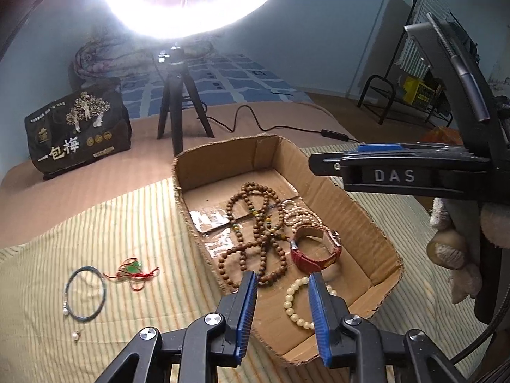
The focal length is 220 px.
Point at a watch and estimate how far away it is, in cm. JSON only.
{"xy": [305, 264], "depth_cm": 22.9}
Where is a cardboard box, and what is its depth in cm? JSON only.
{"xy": [211, 172], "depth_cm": 28.5}
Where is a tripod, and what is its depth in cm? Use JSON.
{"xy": [179, 75], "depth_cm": 24.4}
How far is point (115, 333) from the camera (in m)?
0.153
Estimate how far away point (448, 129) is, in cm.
121.8
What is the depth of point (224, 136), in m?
0.397
